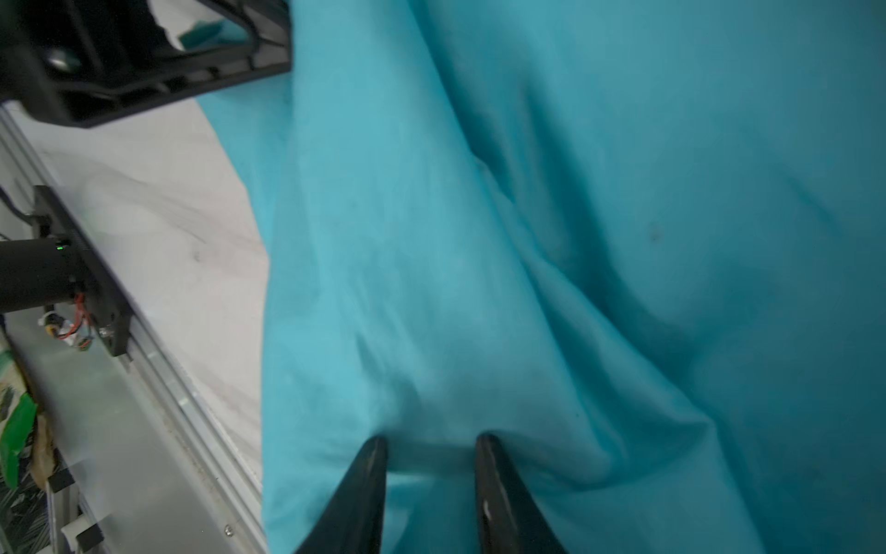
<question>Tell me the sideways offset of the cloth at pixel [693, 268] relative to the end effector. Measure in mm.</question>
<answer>I'd say 74 mm to the right.</answer>
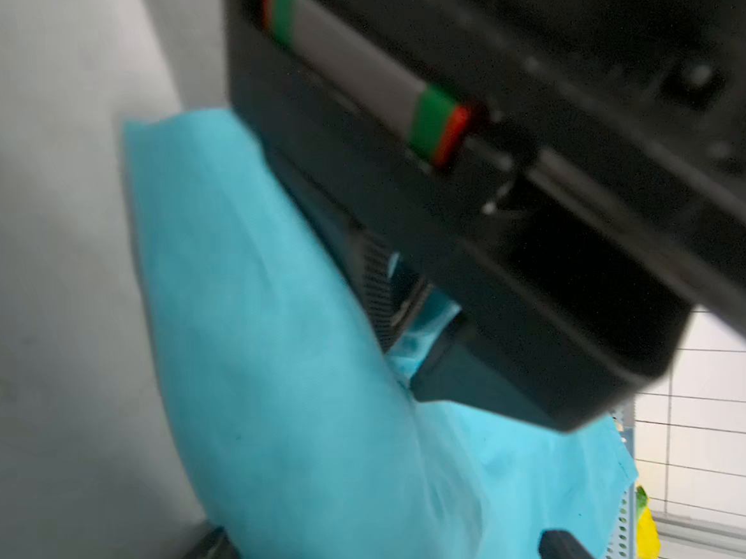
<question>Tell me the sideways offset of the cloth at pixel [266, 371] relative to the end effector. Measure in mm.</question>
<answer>I'd say 23 mm to the left.</answer>
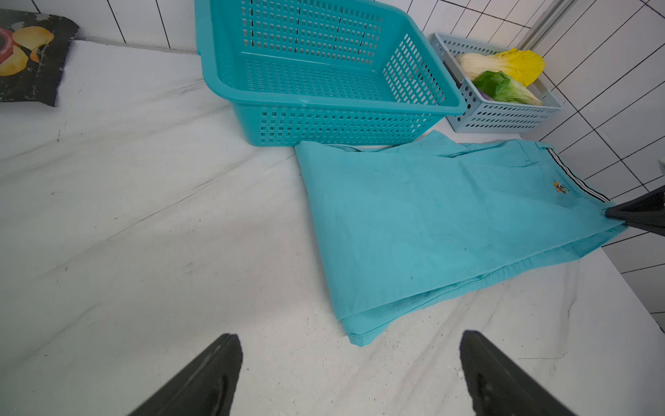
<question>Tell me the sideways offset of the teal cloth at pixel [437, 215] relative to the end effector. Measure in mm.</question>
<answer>I'd say 140 mm to the right.</answer>
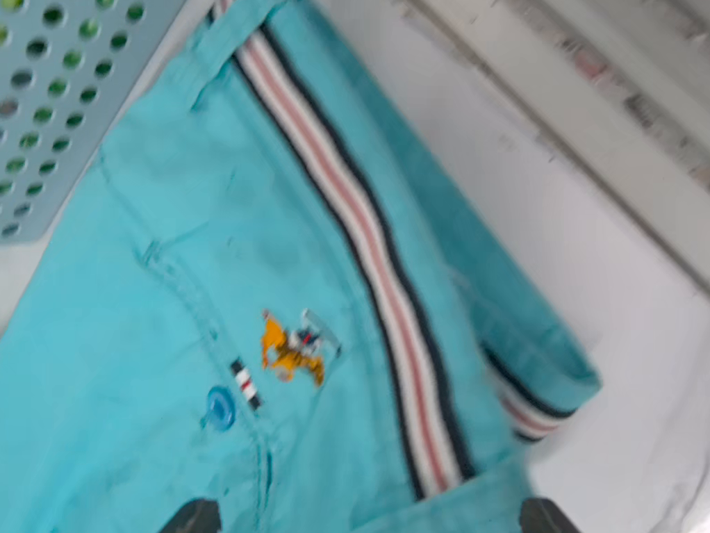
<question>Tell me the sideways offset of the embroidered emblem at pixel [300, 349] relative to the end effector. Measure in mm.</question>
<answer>I'd say 28 mm to the left.</answer>
